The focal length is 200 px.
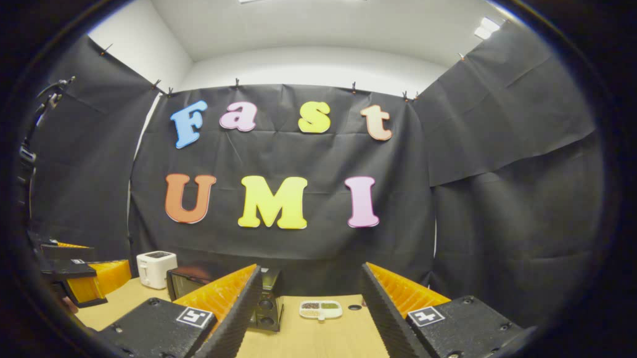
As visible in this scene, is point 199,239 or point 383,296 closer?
point 383,296

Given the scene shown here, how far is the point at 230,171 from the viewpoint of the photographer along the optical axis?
970 mm

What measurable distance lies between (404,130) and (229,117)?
42.91 inches

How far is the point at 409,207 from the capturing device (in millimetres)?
1007

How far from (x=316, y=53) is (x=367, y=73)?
2.129ft

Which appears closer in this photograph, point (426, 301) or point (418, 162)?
point (426, 301)

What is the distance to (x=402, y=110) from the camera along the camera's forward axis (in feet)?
4.082

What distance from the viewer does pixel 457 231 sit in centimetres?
78.5

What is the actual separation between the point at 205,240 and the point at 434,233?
121.6 centimetres

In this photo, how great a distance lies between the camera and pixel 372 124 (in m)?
1.171

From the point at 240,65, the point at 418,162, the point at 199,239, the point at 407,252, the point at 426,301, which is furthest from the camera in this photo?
the point at 240,65

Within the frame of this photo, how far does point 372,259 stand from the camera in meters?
0.913

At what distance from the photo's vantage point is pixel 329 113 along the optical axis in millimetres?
1183

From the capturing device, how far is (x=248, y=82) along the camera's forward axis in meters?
1.160

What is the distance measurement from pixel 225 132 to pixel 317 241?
0.841m

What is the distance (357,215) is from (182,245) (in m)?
0.900

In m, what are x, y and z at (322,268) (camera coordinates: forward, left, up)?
(0.876, -0.026, -0.489)

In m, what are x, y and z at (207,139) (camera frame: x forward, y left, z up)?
(0.977, 0.619, 0.262)

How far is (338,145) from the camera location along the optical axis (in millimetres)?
1106

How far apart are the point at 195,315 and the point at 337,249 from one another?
93.1 centimetres

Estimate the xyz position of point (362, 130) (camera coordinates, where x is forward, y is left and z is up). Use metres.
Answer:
(1.154, -0.269, 0.331)

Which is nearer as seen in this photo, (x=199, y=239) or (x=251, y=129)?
(x=199, y=239)

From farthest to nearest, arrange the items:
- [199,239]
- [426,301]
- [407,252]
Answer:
1. [407,252]
2. [199,239]
3. [426,301]
